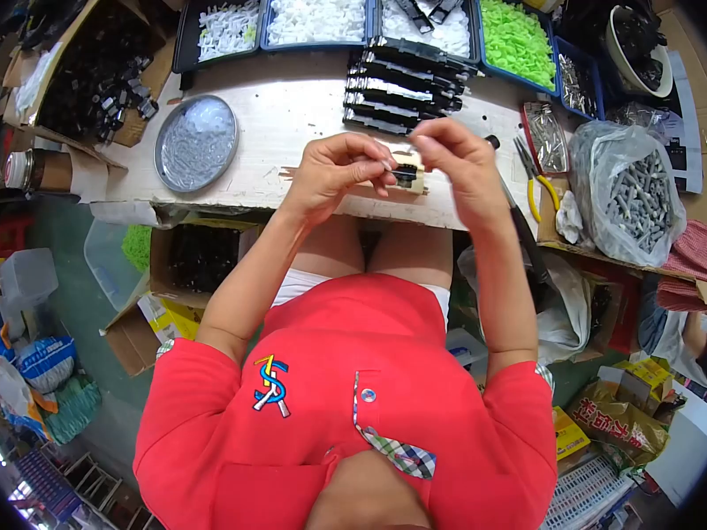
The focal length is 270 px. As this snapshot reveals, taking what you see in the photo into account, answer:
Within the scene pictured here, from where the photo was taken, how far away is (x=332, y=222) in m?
0.479

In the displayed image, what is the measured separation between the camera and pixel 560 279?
45.5 centimetres

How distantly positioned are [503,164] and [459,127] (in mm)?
188

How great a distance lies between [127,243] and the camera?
0.928 m

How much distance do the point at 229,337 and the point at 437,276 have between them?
1.158 feet

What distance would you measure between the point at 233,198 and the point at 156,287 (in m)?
0.532

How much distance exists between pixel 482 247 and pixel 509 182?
16.3cm

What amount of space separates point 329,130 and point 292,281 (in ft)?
0.827

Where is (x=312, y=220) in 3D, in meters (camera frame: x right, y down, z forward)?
(-0.041, -0.045, 0.270)

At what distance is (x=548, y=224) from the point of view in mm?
344

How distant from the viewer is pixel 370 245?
0.552 metres

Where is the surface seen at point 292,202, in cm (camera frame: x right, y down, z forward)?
(-5.8, -5.9, 25.1)

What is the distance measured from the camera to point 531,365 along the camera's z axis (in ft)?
0.787

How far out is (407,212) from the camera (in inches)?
13.57

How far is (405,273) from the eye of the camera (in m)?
0.479

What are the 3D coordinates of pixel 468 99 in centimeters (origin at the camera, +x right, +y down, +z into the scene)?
(17.0, -23.8, 31.8)

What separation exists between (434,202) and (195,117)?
1.171 ft

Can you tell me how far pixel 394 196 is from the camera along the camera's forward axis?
33.9cm
